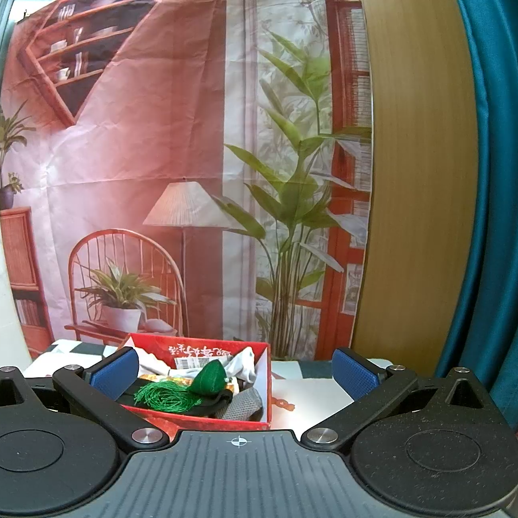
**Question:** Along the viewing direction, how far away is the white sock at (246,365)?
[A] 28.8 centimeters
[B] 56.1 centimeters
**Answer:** B

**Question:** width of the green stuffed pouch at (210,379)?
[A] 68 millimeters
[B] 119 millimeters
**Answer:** A

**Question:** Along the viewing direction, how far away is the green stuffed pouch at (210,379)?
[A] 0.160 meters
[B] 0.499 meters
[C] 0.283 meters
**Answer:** B

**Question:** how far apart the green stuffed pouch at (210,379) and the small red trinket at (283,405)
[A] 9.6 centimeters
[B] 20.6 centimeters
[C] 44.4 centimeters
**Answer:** B

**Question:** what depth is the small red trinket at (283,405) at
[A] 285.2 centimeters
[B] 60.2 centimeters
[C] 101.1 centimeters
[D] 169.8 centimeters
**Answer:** B

